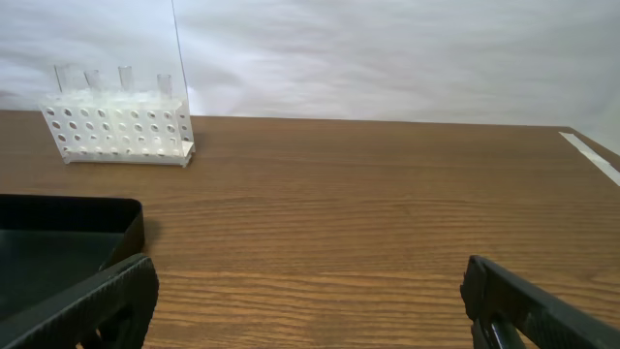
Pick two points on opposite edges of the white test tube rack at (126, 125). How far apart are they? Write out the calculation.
Physical span ≈ 18.6 cm
Edge pixels: (43, 113), (189, 117)
Span in pixels = √((189 − 43)² + (117 − 113)²) = 146 px
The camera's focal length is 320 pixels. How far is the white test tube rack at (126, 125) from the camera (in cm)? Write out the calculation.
Distance from the camera = focal length × physical span ÷ span in pixels = 320 × 18.6 ÷ 146 = 40.8 cm
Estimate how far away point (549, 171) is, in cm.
50.0
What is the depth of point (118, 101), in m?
0.424
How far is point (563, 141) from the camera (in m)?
0.597
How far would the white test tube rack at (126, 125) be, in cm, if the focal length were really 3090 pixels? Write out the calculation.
Distance from the camera = focal length × physical span ÷ span in pixels = 3090 × 18.6 ÷ 146 = 393.7 cm
